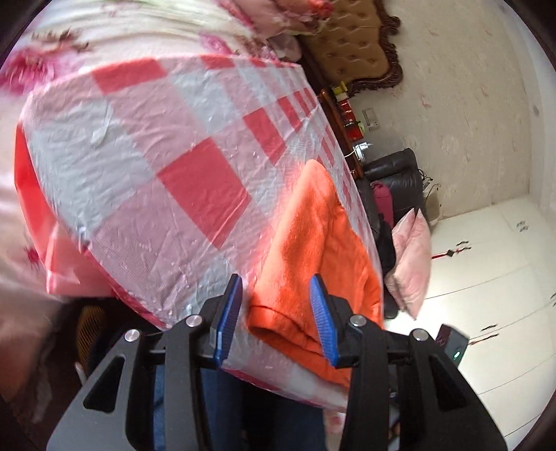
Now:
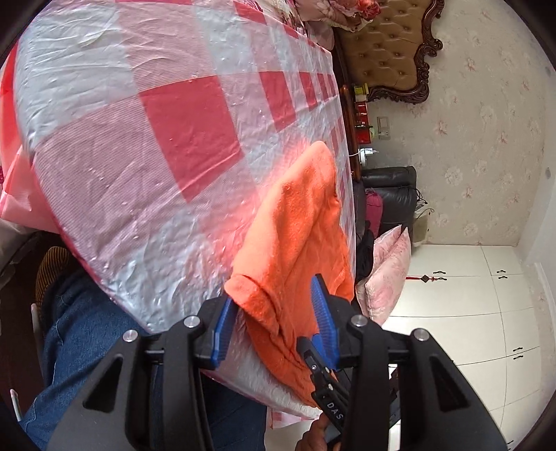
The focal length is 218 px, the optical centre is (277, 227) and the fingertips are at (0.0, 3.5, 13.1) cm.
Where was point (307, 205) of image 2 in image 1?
[314, 224]
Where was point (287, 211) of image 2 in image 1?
[299, 235]
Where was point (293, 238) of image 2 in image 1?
[311, 257]
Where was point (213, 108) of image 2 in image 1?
[216, 167]
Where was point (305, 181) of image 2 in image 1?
[308, 204]
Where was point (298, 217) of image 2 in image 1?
[309, 237]
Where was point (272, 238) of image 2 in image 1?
[285, 266]
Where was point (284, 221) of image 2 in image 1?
[298, 245]
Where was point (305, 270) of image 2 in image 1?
[328, 277]
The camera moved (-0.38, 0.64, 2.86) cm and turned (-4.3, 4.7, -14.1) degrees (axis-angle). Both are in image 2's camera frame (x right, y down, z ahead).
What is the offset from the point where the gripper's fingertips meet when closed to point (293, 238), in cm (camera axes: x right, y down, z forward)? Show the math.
Match in image 1: (311, 257)
Lens distortion: small
Without the rotation = (311, 257) rotated by (4.3, -4.7, 14.1) degrees = (287, 246)
Disparity in y = 246 - 238 = 8 px, too small to triangulate
Depth ≈ 19.0 cm
Right of the camera = (x - centre x) * depth / focal length = (293 - 277) * 19.0 / 218 = 1.4 cm
Down from the camera = (y - centre y) * depth / focal length = (238 - 227) * 19.0 / 218 = 1.0 cm
Offset = (right, down, depth) - fingertips = (1.4, 1.0, 19.0) - (0.0, 3.5, 13.1) = (1.4, -2.5, 5.9) cm
Between the fingers? no
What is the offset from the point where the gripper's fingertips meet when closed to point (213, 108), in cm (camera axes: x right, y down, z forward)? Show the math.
Match in image 1: (216, 167)
Lens distortion: too large to triangulate
Depth ≈ 11.3 cm
Right of the camera ≈ -3.9 cm
Down from the camera ≈ -7.2 cm
Offset = (right, down, depth) - fingertips = (-3.9, -7.2, 11.3) - (0.0, 3.5, 13.1) = (-3.9, -10.7, -1.8) cm
Between the fingers? no
